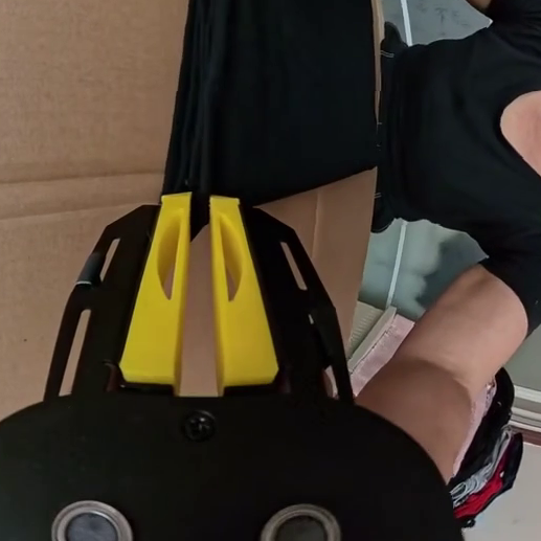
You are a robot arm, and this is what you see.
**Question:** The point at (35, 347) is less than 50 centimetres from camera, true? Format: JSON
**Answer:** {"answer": true}

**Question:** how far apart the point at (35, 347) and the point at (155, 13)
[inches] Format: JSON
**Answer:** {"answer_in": 12.7}

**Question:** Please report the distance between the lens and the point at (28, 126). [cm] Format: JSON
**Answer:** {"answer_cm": 14.1}

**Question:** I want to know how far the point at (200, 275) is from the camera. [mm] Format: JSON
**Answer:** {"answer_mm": 315}

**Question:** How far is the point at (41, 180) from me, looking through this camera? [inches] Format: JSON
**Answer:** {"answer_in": 6.5}

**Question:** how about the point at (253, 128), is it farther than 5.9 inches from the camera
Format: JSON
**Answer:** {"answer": true}

